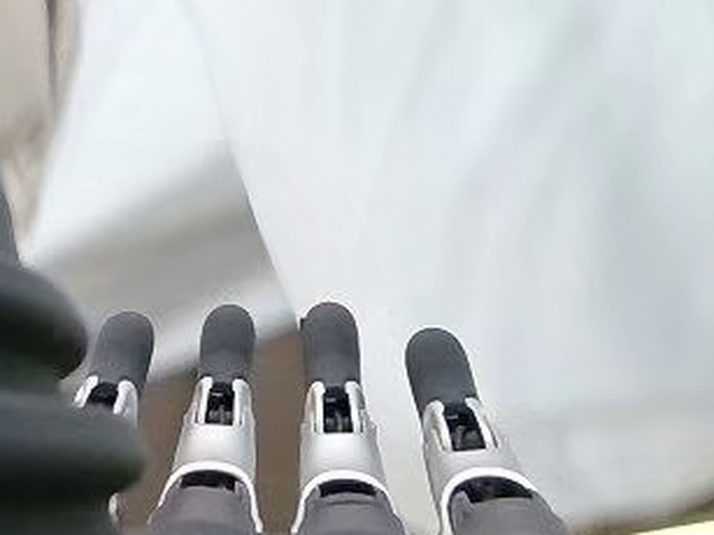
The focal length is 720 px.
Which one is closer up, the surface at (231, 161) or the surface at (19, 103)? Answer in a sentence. Of the surface at (231, 161) and the surface at (19, 103), nearest the camera position is the surface at (231, 161).
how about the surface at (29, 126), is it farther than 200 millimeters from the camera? Yep.
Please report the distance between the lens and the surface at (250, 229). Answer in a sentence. The estimated depth of the surface at (250, 229) from the camera is 477 millimeters.
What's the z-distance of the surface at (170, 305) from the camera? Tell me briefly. The surface at (170, 305) is at a depth of 533 millimeters.
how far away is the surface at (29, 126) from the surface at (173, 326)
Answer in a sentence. The 3D distance between the surface at (173, 326) and the surface at (29, 126) comes to 195 millimeters.
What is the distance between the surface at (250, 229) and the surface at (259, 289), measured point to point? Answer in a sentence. A string stretched from the surface at (250, 229) to the surface at (259, 289) would measure 62 millimeters.
